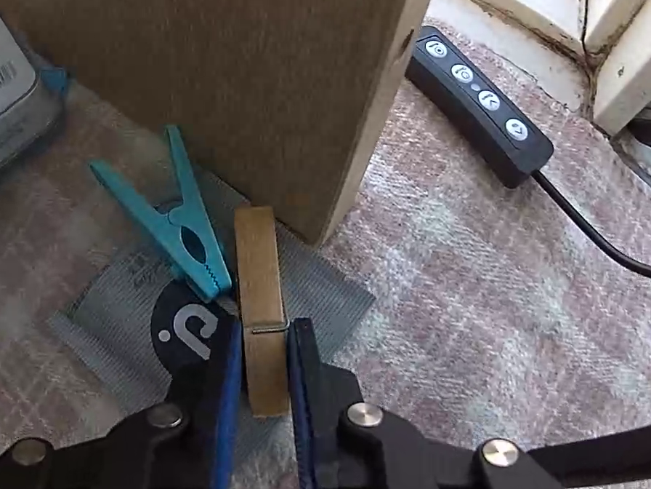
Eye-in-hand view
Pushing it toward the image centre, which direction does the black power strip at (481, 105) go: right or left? Left
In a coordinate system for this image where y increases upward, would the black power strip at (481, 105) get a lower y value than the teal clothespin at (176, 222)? No
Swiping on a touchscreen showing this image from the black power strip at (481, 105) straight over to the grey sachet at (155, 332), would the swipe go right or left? Left
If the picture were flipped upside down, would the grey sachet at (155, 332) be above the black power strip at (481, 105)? Yes
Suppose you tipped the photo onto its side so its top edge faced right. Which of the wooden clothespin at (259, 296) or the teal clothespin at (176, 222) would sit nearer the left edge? The wooden clothespin
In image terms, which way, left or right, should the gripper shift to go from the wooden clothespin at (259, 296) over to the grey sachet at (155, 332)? Left
